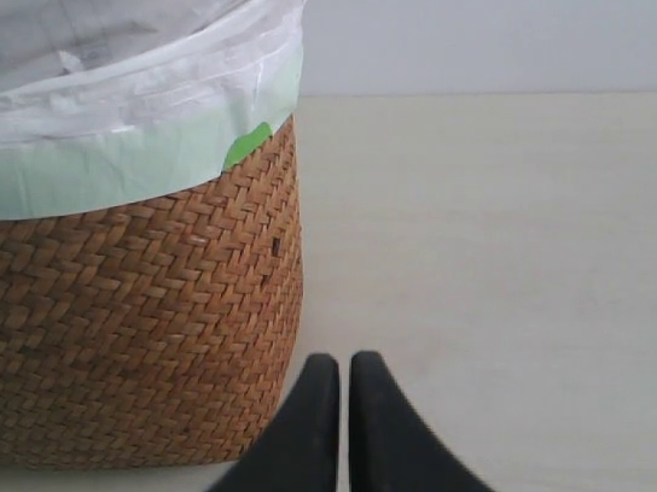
Guess how far the point at <490, 415> is from the lens.
Roughly 307 millimeters.
Estimate the distance between the camera and the point at <224, 385>.
Roughly 270 millimeters.
Can you tell me whether the point at <557, 217> or the point at <60, 467> is closer to the camera?
The point at <60, 467>.
How far off is the point at <56, 422> from whoever took this picture?
Roughly 256 millimeters.
Estimate, in the real 3D scene, the distance from the point at <557, 217> to the point at <56, 422>.
Roughly 352 millimeters.
Where along the depth axis is the point at <152, 126>, counting from the camera?
Roughly 195 millimeters.
From the camera, how far is the point at <361, 205>?
Roughly 476 millimeters.
Could you work out the distance between the point at <490, 415> and the point at <361, 205>?
Roughly 215 millimeters.
